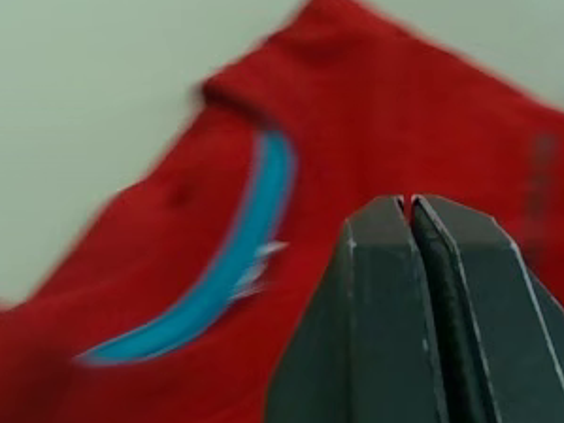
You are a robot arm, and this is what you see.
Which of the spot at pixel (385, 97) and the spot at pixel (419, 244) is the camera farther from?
the spot at pixel (385, 97)

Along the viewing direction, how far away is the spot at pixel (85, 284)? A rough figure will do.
19 cm

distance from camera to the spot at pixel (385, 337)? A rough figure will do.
7 cm

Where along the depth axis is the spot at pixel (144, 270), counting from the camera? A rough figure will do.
19 cm

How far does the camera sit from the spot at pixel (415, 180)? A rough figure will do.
23 cm

